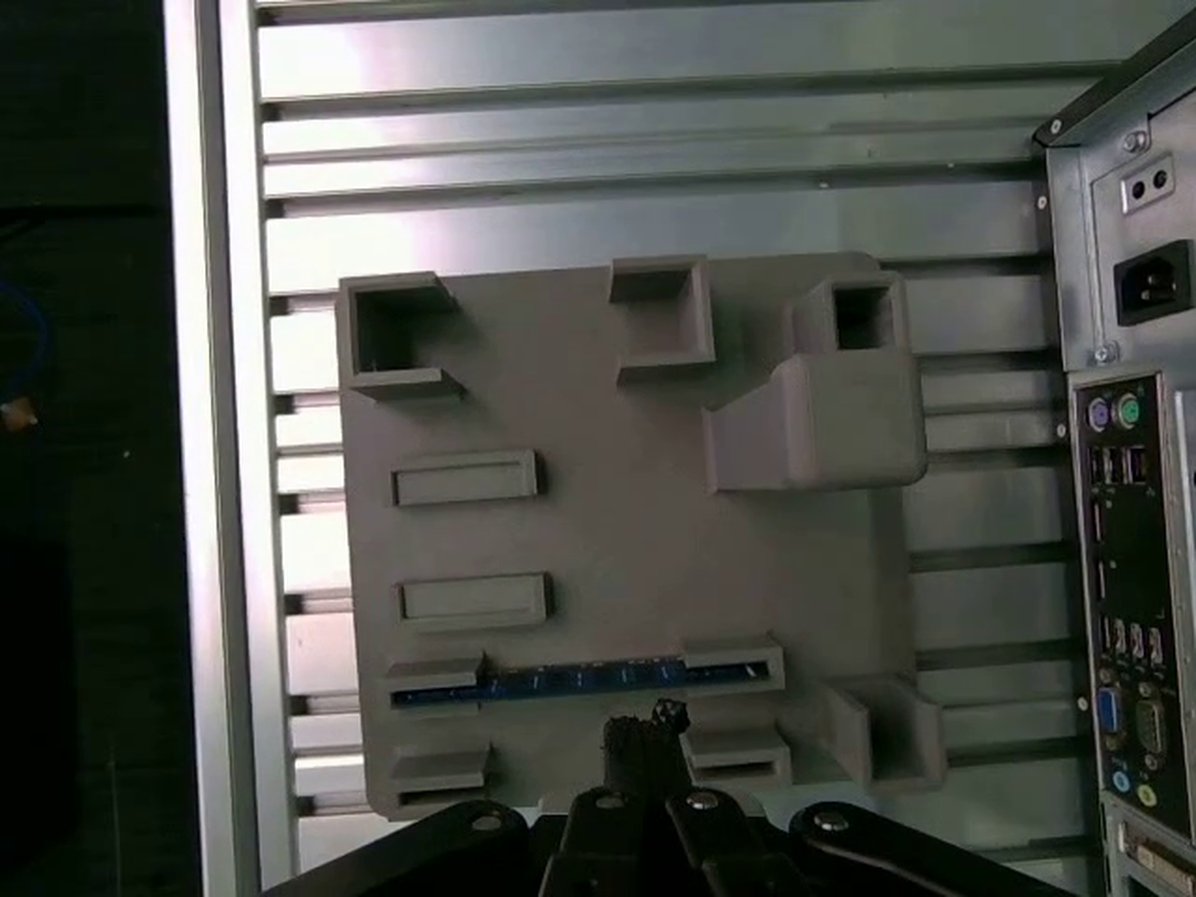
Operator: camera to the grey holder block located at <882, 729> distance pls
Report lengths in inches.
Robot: 10.6 in
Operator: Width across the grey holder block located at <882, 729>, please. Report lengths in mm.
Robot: 42 mm
